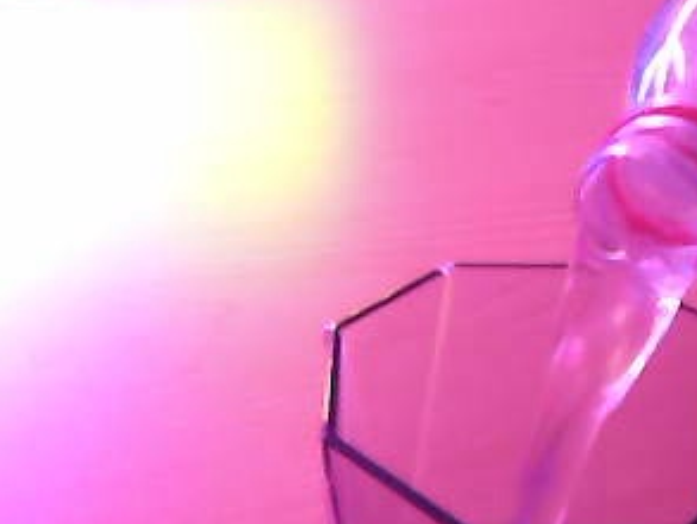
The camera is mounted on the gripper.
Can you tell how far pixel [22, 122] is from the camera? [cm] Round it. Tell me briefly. Maybe 52 cm.
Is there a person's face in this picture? No, there is no face anywhere in the picture.
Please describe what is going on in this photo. A clear liquid seems to be pouring from the mouth of a transparent bottle at the right into an angular, many-sided clear vessel below it. Everything is tinted strong pink and magenta, and a bright white and yellow glare washes out the upper left.
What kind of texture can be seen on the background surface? It has faint, fine streaks running roughly sideways, a bit like wood grain.
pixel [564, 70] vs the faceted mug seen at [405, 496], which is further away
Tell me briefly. It's pixel [564, 70].
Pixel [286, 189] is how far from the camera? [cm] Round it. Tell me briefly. I'd say 46 cm.
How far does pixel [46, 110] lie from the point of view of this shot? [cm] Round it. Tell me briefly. Maybe 53 cm.
